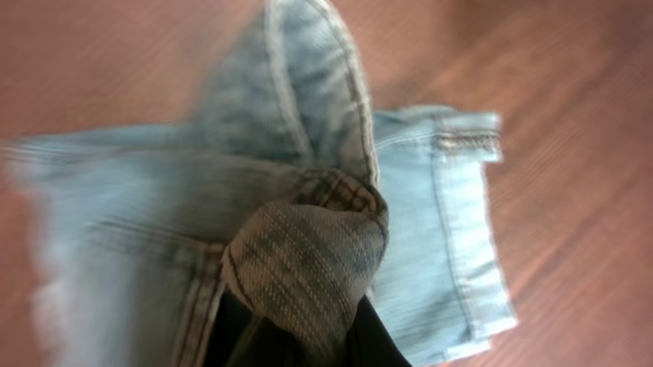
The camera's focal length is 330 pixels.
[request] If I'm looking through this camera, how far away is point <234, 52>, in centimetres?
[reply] 21.4 centimetres, roughly.
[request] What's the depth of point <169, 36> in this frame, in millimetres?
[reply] 208 millimetres or so.
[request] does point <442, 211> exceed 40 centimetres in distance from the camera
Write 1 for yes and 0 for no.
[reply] 0
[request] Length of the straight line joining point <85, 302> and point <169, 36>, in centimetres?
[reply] Approximately 19.2 centimetres.
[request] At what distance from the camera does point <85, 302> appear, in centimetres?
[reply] Maybe 23.1 centimetres.
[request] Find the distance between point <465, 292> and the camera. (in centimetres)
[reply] 25.5 centimetres, roughly.
